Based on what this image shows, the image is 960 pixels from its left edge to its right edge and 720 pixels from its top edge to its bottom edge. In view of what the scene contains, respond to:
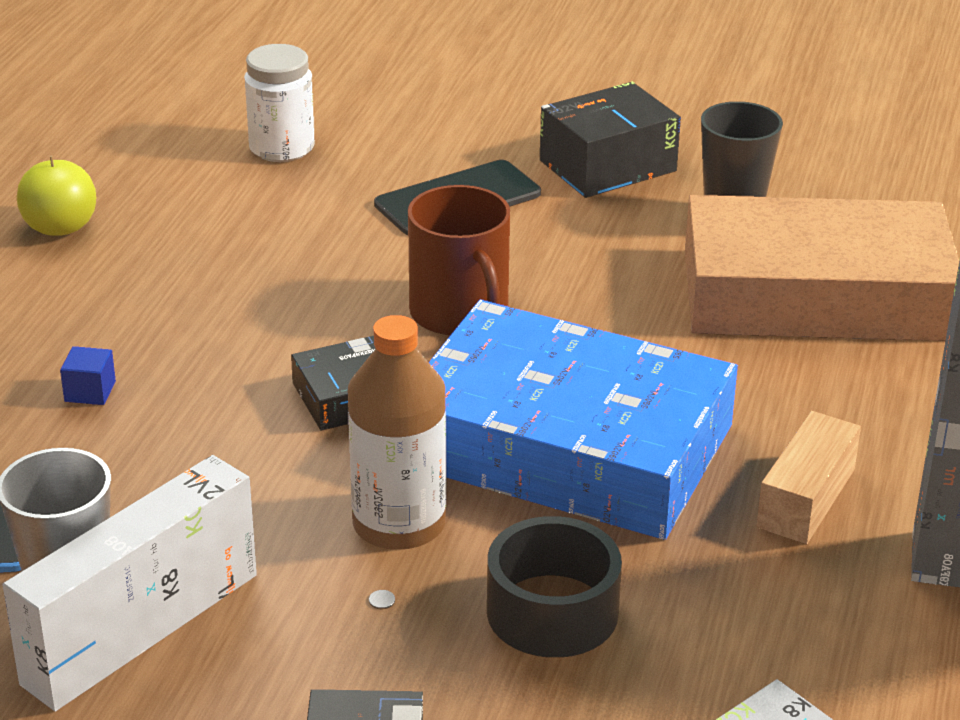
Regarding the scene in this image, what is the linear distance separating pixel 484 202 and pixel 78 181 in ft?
1.20

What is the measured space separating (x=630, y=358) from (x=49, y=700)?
1.676 feet

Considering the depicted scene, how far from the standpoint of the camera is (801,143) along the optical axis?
1948 millimetres

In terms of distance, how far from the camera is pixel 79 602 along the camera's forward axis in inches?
50.81

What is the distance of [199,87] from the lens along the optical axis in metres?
2.03

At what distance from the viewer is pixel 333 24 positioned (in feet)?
7.06

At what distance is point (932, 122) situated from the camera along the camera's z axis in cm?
198.5

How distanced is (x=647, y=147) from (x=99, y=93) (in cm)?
56.2

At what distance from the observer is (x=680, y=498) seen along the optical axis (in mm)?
1473

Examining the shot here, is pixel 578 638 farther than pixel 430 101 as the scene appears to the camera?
No

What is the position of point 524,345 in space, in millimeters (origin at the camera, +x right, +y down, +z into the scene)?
(34, -11, 1560)

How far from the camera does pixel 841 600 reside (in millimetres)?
1411

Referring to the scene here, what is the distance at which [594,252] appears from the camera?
70.19 inches

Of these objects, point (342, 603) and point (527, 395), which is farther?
point (527, 395)

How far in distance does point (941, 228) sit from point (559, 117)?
370 mm

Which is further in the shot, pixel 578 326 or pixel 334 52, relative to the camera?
pixel 334 52

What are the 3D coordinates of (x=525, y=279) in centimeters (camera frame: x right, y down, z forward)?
(3.9, -7.0, 174.6)
